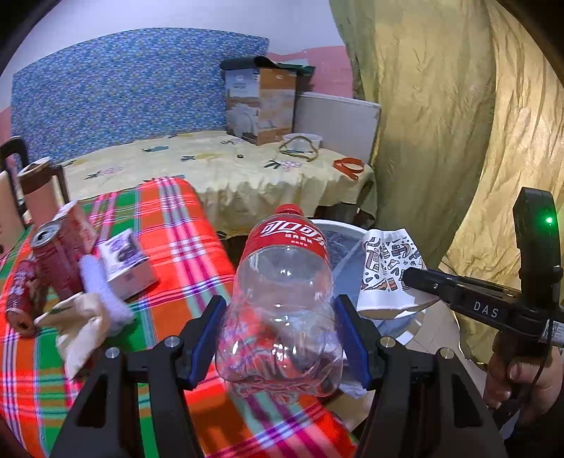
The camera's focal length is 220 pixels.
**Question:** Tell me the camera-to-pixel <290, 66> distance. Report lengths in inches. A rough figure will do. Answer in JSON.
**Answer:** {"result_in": 40}

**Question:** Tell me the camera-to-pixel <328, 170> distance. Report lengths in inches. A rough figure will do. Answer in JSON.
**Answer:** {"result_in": 35}

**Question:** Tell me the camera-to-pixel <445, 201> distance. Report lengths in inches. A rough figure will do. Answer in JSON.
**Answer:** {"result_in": 28}

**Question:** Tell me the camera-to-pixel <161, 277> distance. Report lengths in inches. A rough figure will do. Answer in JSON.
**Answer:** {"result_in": 9}

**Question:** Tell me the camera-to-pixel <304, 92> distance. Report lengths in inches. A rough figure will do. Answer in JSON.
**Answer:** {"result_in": 48}

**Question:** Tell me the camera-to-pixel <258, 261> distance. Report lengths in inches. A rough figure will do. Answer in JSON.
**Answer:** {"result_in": 5}

